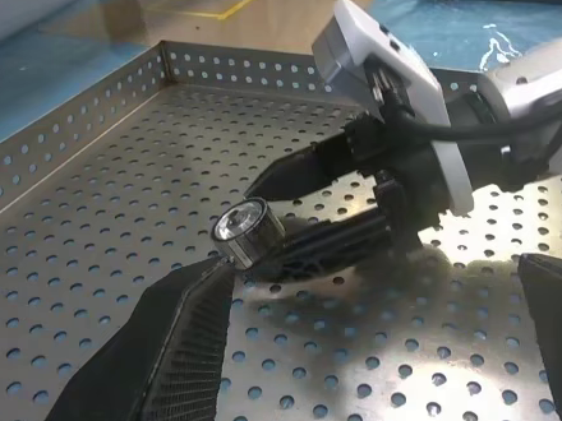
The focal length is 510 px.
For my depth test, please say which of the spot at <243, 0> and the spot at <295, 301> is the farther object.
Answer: spot at <243, 0>
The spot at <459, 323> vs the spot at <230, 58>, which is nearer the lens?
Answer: spot at <459, 323>
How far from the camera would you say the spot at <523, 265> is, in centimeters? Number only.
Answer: 10
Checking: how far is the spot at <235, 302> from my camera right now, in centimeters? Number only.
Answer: 26
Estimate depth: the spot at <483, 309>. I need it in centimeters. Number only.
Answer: 23
